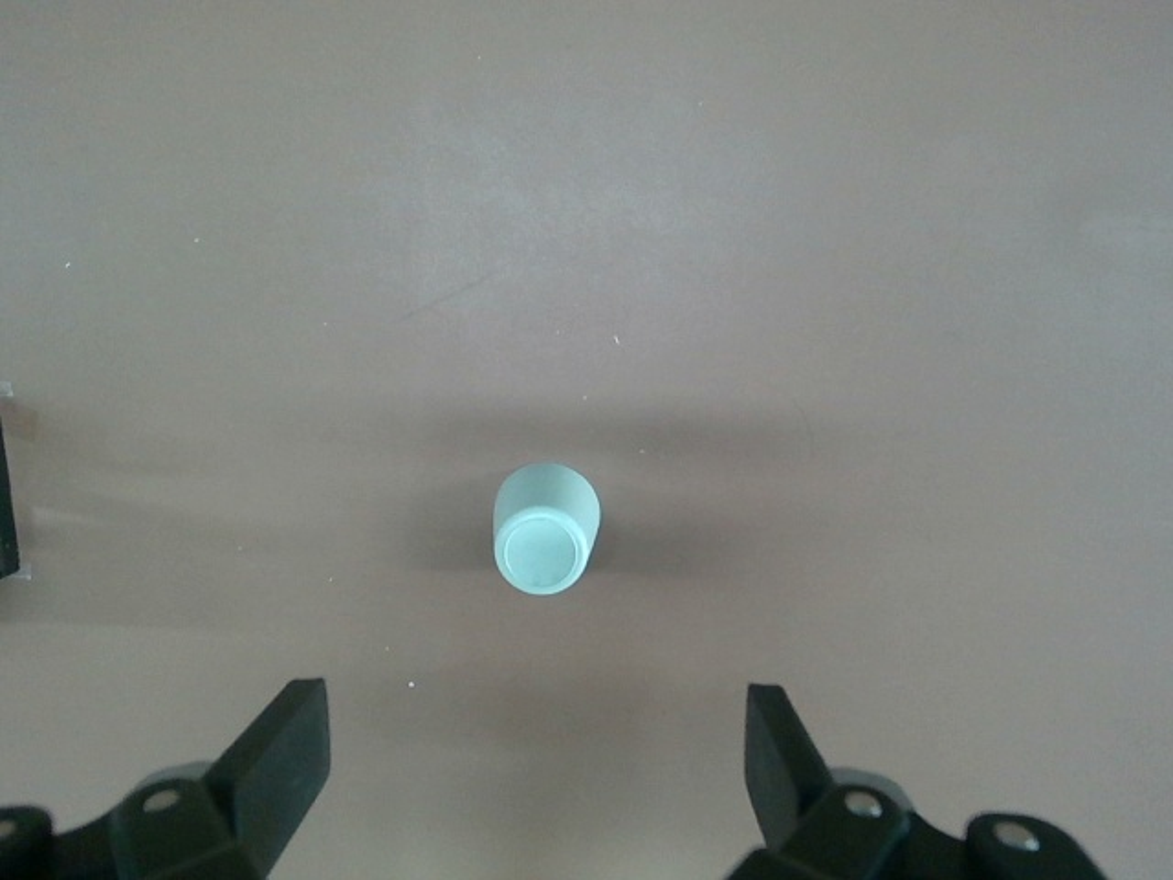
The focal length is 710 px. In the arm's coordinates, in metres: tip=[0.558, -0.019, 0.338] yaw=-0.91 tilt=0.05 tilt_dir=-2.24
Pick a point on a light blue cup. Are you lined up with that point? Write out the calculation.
Light blue cup: pixel (547, 512)
Going straight down, the gripper lands at: (565, 449)
Offset right in the image: about -0.011 m
Offset up in the image: about -0.024 m
Image right, in the arm's axes = (cos(yaw), sin(yaw)) = (cos(-0.91), sin(-0.91)) = (0.614, -0.790)
Image up, in the arm's axes = (-sin(yaw), cos(yaw)) = (0.790, 0.614)
Move = offset right * image right + offset up * image up = -0.011 * (0.614, -0.790) + (-0.024) * (0.790, 0.614) = (-0.026, -0.006) m
Goal = tip + move = (0.558, -0.019) + (-0.026, -0.006) = (0.532, -0.025) m
Distance to move = sqrt((-0.026)^2 + (-0.006)^2) = 0.027 m
Lined up (within 0.02 m)? 0.027 >= 0.02, so no
